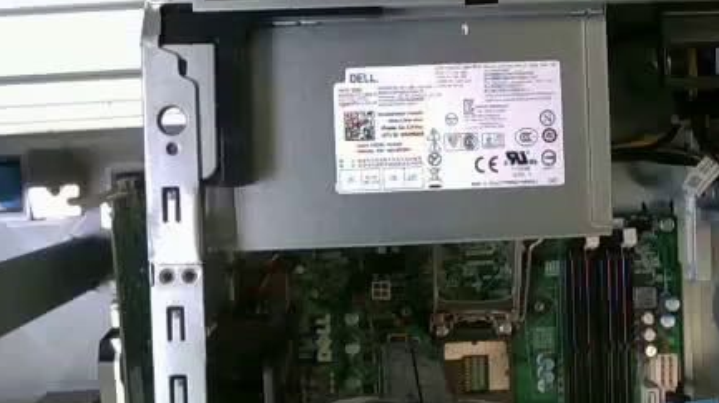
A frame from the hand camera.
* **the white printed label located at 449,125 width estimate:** 42 mm
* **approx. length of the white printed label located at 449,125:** 77 mm
